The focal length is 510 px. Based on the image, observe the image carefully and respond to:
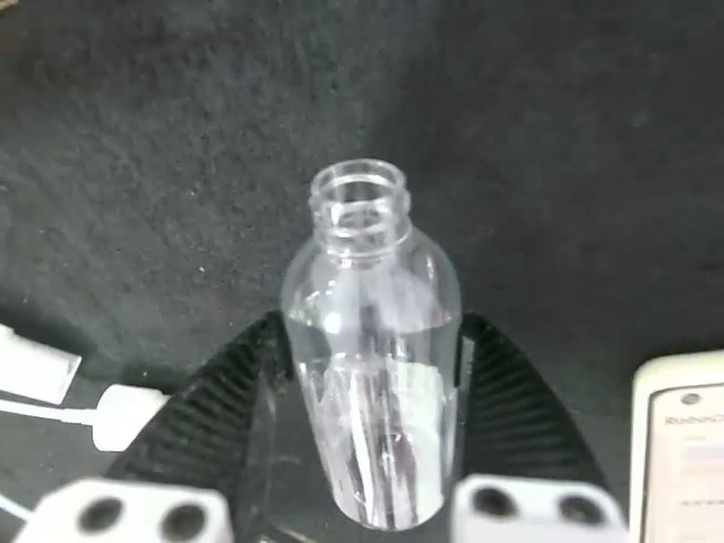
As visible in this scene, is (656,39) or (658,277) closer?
(656,39)

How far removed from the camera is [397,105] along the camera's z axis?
11.9 cm

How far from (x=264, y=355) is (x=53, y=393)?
0.371ft

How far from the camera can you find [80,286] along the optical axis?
16.8 centimetres

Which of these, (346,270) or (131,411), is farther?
(131,411)

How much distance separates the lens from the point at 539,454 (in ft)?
0.284

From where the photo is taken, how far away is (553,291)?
14.2 cm

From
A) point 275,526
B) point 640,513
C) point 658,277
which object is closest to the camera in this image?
point 658,277

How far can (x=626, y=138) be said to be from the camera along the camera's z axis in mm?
116

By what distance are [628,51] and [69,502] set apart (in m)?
0.129

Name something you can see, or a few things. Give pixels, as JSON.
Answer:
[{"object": "clear bottle", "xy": [367, 373]}]

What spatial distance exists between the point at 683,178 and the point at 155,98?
0.127 metres

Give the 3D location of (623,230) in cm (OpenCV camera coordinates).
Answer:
(6.7, -0.9, 12.9)

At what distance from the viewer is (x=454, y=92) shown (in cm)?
11.5

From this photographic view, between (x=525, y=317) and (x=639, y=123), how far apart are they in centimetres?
6.0

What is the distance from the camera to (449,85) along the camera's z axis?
115 millimetres

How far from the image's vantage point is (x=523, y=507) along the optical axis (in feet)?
0.247

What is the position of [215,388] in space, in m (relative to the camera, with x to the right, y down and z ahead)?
(-0.029, 0.025, 0.104)
